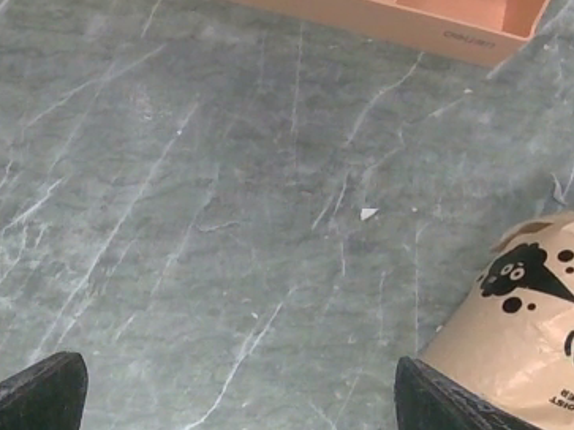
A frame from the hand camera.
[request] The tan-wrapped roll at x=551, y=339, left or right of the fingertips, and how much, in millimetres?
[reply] Right 136 mm.
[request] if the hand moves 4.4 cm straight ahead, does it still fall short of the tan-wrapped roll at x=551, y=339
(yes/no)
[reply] Yes.
